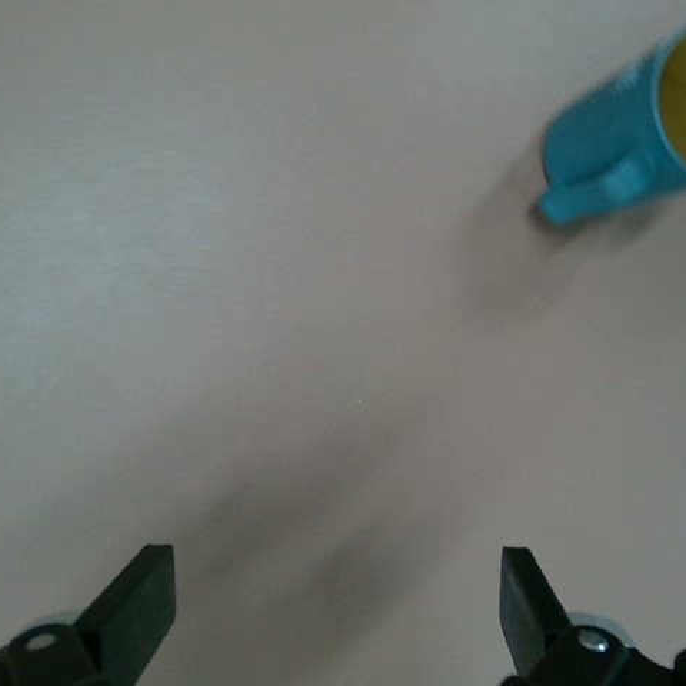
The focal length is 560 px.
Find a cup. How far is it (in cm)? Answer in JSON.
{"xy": [679, 122], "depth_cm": 31.8}
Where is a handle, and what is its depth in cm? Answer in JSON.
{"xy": [619, 185], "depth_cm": 28.1}
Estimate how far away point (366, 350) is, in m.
0.315
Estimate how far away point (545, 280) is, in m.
0.355
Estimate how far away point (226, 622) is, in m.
0.290
